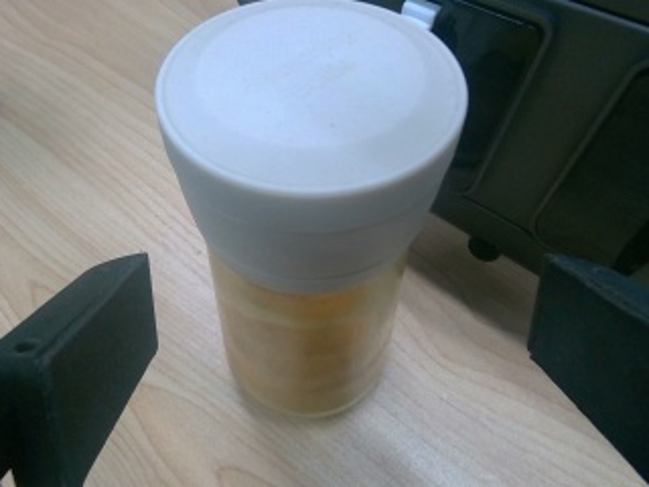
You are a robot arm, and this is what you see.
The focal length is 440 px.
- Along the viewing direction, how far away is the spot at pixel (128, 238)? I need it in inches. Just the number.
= 8.2
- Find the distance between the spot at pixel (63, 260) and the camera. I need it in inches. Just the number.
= 7.9
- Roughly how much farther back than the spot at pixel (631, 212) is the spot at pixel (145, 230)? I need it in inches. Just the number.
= 3.0
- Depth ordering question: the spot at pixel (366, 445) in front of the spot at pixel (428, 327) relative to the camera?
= yes
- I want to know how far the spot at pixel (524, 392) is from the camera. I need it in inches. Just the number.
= 6.7
